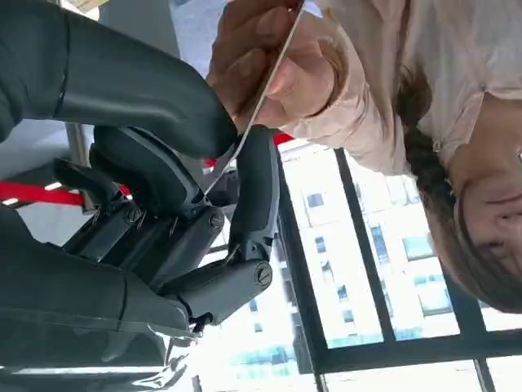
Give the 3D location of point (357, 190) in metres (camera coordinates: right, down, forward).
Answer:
(0.870, -0.048, 3.280)

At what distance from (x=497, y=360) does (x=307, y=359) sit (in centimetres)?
149.5

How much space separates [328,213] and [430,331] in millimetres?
1280

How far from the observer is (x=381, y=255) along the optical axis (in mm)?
3198

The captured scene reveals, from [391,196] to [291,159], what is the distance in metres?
0.971

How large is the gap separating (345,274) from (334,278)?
0.344 feet

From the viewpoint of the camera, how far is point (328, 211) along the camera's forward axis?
3.321 metres

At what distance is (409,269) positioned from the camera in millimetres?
3144

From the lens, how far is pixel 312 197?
11.045ft

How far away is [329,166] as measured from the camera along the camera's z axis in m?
3.345

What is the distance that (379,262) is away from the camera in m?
3.196

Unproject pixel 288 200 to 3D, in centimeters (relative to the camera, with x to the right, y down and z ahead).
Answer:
(25.3, 4.3, 339.9)

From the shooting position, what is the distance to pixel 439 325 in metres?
3.026

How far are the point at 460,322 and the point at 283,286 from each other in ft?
4.789

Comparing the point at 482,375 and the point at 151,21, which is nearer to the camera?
the point at 151,21

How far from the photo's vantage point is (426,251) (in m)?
3.132

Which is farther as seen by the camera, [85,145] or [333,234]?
[333,234]

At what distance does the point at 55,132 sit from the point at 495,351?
365.4 cm

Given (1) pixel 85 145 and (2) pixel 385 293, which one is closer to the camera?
(1) pixel 85 145

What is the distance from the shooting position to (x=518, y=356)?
2817 mm

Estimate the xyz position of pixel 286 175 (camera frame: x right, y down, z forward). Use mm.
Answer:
(241, -200, 3442)
